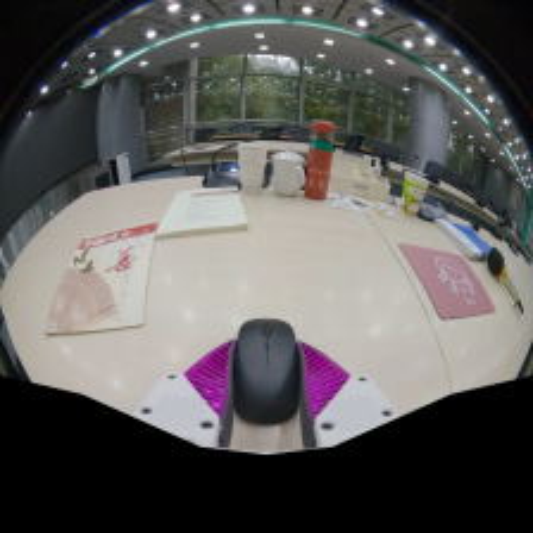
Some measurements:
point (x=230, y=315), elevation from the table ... 0 millimetres
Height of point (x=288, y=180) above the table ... 51 millimetres
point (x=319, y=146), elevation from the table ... 150 millimetres
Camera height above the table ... 193 millimetres
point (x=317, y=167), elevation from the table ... 92 millimetres
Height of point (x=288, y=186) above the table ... 33 millimetres
